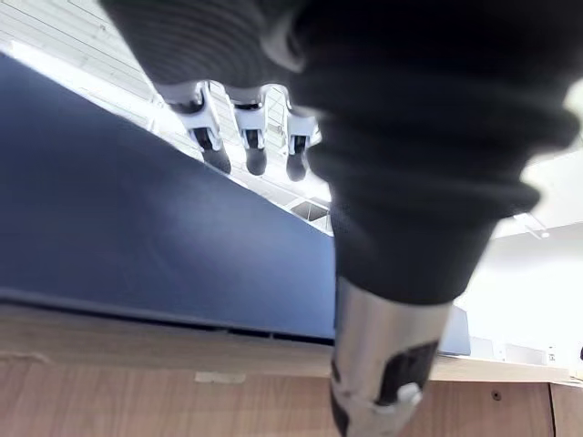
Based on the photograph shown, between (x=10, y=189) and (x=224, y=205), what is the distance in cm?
4.2

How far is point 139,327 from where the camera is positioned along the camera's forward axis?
63 millimetres

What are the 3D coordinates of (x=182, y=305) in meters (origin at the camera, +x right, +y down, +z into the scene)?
(-0.029, 0.020, 0.068)

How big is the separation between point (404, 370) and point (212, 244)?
0.061 metres

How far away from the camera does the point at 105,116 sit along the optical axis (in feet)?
0.169

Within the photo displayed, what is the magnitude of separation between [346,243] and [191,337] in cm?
5.1

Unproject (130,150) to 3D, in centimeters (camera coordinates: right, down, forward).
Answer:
(-3.2, -1.4, 5.2)

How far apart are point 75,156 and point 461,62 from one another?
0.224 feet

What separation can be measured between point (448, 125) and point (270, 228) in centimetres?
5.6

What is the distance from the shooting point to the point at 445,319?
0.066m

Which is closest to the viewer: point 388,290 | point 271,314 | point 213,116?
point 388,290

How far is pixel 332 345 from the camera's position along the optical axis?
0.102 meters

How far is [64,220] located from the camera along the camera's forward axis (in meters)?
0.050

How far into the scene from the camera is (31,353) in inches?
2.48

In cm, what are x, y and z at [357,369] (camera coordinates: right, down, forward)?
(1.6, 3.9, 7.4)

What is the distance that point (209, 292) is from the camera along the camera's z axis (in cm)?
7.5

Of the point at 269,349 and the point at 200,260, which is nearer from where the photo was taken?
the point at 200,260

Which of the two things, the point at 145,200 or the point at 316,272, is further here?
the point at 316,272

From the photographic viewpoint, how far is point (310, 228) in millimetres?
105

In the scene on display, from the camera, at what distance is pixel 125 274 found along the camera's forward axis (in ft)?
0.145

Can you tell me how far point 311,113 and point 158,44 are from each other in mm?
43

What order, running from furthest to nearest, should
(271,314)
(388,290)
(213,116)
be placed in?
1. (213,116)
2. (271,314)
3. (388,290)

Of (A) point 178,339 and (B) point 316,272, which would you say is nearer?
(A) point 178,339
